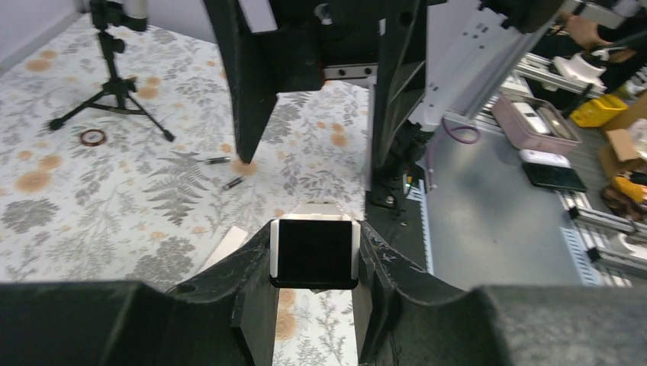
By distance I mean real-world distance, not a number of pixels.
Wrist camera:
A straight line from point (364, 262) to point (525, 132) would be 94.1 cm long.
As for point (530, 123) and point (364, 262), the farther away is point (530, 123).
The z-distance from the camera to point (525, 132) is 86.7 cm.
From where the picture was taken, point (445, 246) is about 61.6 cm away.
